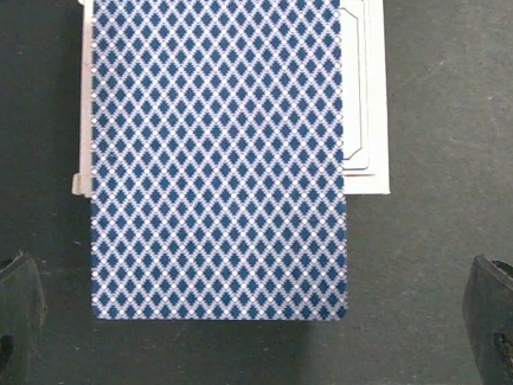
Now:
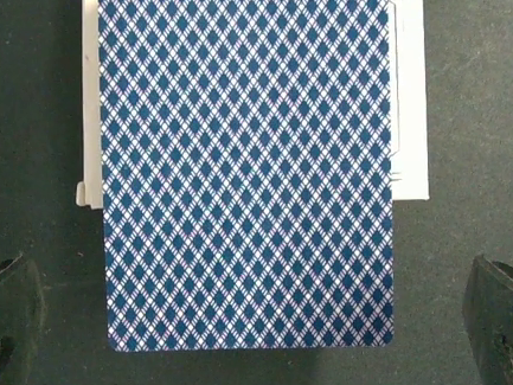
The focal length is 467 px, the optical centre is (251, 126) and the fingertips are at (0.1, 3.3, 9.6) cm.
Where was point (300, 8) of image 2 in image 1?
[265, 19]
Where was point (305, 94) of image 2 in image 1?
[268, 93]
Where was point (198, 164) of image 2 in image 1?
[175, 153]
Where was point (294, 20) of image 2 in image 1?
[260, 29]
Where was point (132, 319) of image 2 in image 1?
[114, 290]
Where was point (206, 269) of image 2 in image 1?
[180, 246]
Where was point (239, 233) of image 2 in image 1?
[209, 215]
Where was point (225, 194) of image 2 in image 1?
[198, 180]
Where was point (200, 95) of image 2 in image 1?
[178, 93]
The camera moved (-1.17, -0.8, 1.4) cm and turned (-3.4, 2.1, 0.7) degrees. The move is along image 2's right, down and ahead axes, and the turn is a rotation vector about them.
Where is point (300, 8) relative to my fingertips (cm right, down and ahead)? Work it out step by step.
Same point in image 1: (265, 19)
Lens distortion: small
Without the rotation = (265, 19) rotated by (3.4, -2.1, -0.7) degrees = (246, -11)
Shift in x = 246 - 300 = -54 px
Pixels from centre = 246 - 251 = -5 px
Depth = (focal length × move right - pixels from centre × move ahead) / shift = (467 × (-1.17) - (-5) × 1.4) / (-54) = (-546.39 - (-7)) / (-54) = -539.39 / (-54) = 10.0 cm
Right of the camera = (x - centre x) × depth / focal length = (300 - 251) × 10.0 / 467 = 1.0 cm
Down from the camera = (y - centre y) × depth / focal length = (8 - 126) × 10.0 / 467 = -2.5 cm
Offset = (right, down, depth) - fingertips = (1.0, -2.5, 10.0) - (0.1, 3.3, 9.6) = (0.9, -5.8, 0.4) cm
Between the fingers? no
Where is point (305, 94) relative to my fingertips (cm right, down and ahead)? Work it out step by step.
Same point in image 1: (268, 93)
Lens distortion: small
Without the rotation = (268, 93) rotated by (3.4, -2.1, -0.7) degrees = (250, 65)
Shift in x = 250 - 305 = -55 px
Pixels from centre = 250 - 251 = -1 px
Depth = (focal length × move right - pixels from centre × move ahead) / shift = (467 × (-1.17) - (-1) × 1.4) / (-55) = (-546.39 - (-1.4)) / (-55) = -544.99 / (-55) = 9.9 cm
Right of the camera = (x - centre x) × depth / focal length = (305 - 251) × 9.9 / 467 = 1.1 cm
Down from the camera = (y - centre y) × depth / focal length = (94 - 126) × 9.9 / 467 = -0.7 cm
Offset = (right, down, depth) - fingertips = (1.1, -0.7, 9.9) - (0.1, 3.3, 9.6) = (1.0, -4.0, 0.3) cm
Between the fingers? no
